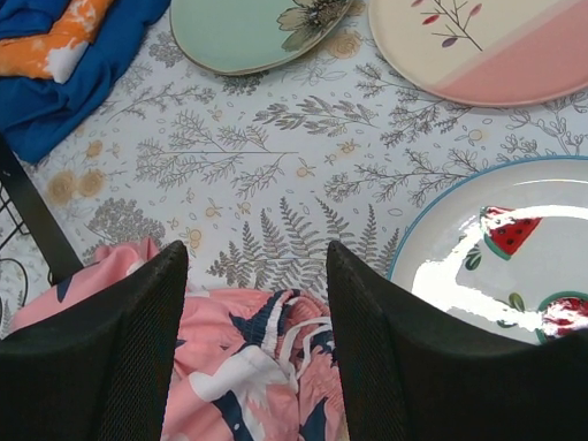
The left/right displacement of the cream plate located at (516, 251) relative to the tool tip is 16.3 cm to the right.
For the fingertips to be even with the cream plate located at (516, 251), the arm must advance 7.3 cm.
